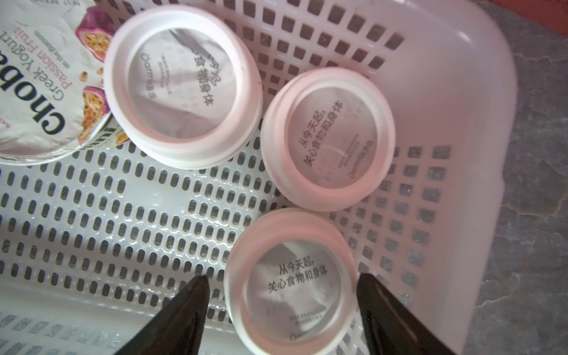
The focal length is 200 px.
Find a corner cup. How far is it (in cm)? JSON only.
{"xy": [328, 138], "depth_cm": 10.6}
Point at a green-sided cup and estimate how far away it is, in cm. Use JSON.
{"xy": [50, 80], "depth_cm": 10.6}
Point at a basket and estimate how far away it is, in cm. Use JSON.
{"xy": [479, 107], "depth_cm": 9.0}
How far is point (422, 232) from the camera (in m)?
0.102
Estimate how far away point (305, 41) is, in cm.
11.1
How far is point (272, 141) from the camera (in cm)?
9.5
